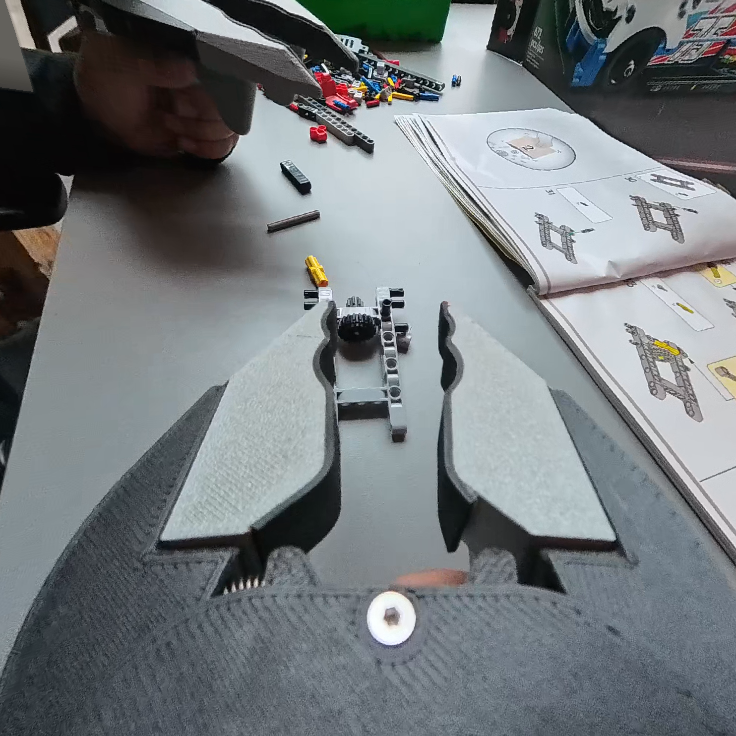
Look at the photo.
Is the yellow pin near [316, 271] further away from the camera than the black gear near [355, 327]? Answer in JSON.
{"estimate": true}
Range to the open instruction booklet near [609, 229], in centimetres? Answer in JSON.
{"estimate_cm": 28}
pixel [696, 356] or pixel [39, 286] nearer to camera
Answer in JSON.
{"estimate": "pixel [696, 356]"}
Which would the camera see as farther away: pixel [9, 597] or pixel [96, 47]? Answer in JSON.
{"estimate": "pixel [96, 47]"}
Say which is more distant from the camera: pixel [567, 245] or pixel [570, 356]. Answer in JSON.
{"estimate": "pixel [567, 245]"}
Distance of pixel [641, 316] from the lens, in centimetres? Answer in JSON.
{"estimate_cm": 24}
